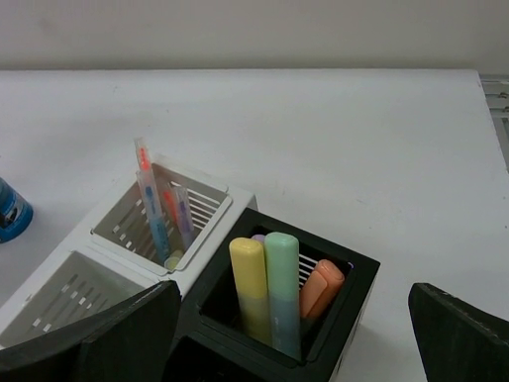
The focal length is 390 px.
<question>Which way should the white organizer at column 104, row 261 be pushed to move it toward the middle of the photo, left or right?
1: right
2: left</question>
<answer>1</answer>
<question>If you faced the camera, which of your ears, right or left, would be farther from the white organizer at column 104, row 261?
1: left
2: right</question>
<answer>1</answer>
